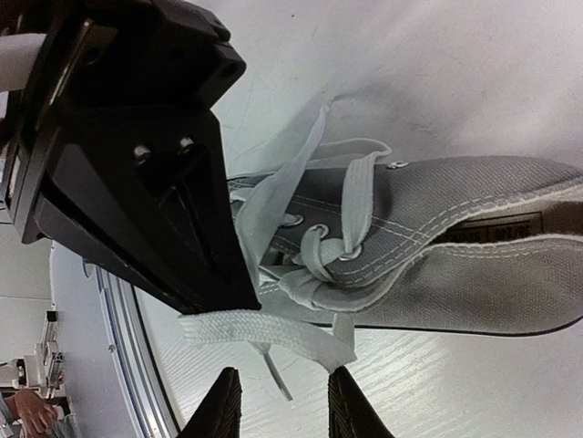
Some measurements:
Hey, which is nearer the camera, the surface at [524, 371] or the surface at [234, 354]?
the surface at [524, 371]

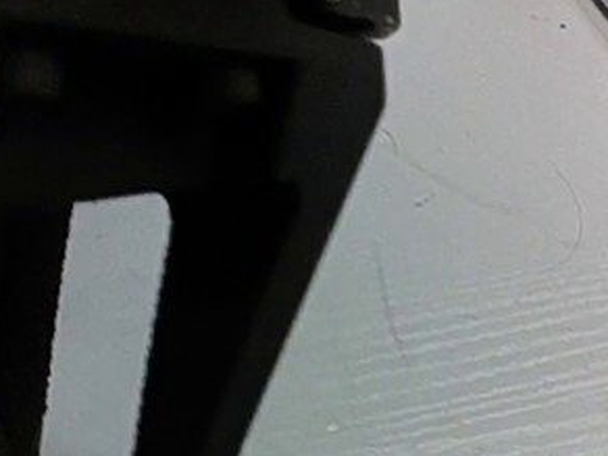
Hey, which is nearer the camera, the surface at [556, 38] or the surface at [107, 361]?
the surface at [107, 361]

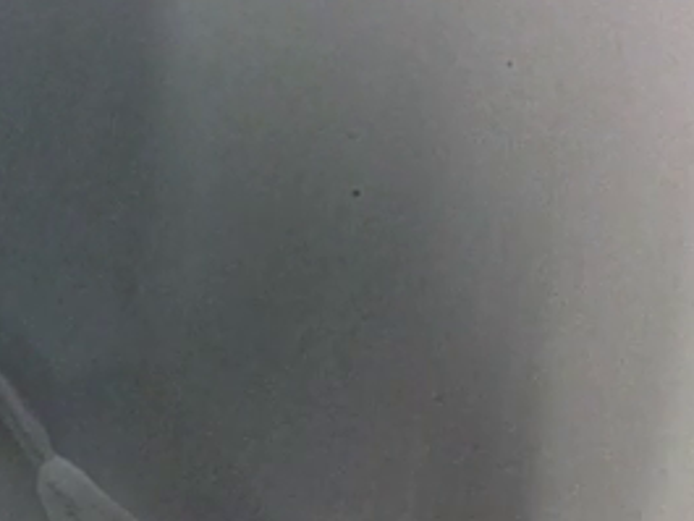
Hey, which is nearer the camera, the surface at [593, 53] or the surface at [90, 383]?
the surface at [90, 383]

